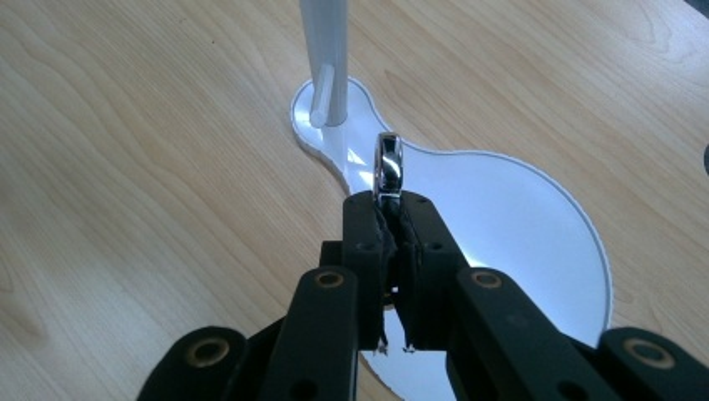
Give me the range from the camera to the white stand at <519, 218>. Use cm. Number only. 23.8
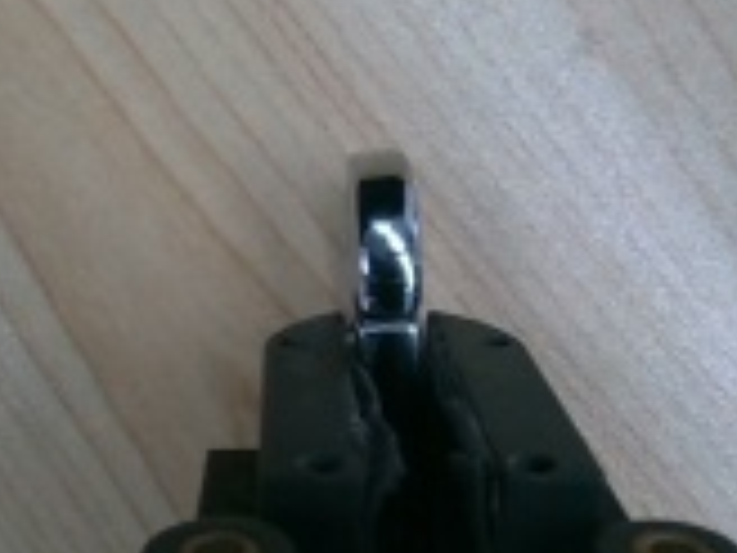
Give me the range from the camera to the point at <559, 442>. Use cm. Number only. 7.8
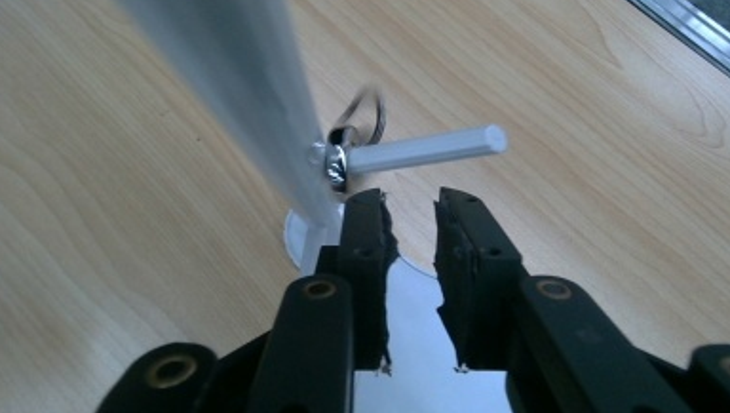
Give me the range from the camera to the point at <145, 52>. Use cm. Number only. 29.2
